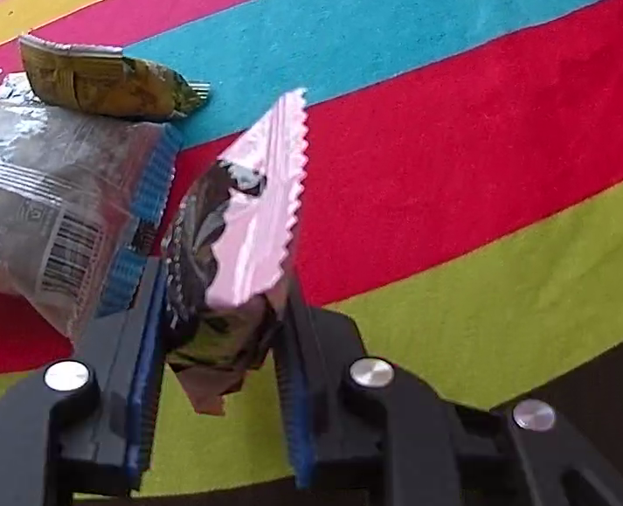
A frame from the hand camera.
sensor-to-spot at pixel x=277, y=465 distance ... 13.7 centimeters
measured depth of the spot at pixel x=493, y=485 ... 7.7 centimeters
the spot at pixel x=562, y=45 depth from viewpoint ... 16.8 centimeters
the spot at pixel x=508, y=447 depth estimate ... 7.6 centimeters
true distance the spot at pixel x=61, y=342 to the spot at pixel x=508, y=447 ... 13.9 centimeters
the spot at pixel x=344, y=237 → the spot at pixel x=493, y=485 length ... 9.5 centimeters
